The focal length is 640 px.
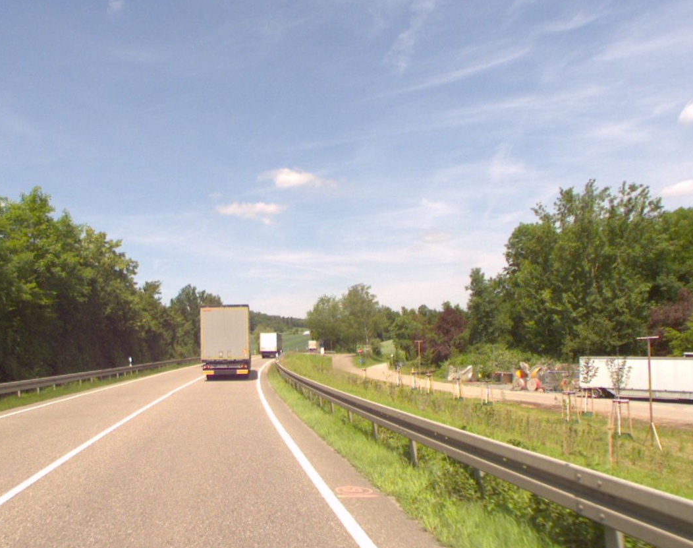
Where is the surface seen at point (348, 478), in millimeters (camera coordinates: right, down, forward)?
(-17, 2420, 7621)

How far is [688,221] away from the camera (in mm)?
78989

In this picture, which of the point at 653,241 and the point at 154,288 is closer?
the point at 154,288

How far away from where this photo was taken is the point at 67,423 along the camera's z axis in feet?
42.5

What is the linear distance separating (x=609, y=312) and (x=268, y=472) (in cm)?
6573

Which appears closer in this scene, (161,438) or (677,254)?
(161,438)

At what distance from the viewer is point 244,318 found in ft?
106

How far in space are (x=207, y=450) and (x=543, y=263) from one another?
2996 inches

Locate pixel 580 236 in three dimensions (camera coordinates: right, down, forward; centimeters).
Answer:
(2192, -317, 7056)

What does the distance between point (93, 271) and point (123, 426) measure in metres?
27.0

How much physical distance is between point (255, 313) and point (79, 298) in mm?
11905

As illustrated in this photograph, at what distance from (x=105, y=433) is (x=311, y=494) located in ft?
21.1

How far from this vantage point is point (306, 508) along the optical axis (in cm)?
598

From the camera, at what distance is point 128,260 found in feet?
154

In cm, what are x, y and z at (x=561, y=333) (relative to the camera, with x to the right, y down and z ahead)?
(2136, 650, 7292)

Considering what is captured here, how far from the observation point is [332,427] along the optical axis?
11.2 metres

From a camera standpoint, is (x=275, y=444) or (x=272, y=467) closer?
(x=272, y=467)

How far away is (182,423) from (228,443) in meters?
3.21

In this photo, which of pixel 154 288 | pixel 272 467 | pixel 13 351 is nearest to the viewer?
pixel 272 467

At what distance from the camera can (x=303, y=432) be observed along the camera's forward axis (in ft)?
38.5

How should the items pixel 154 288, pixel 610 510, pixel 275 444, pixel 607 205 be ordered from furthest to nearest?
pixel 607 205 > pixel 154 288 > pixel 275 444 > pixel 610 510

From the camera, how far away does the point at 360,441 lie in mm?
9261

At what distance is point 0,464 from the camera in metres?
7.99
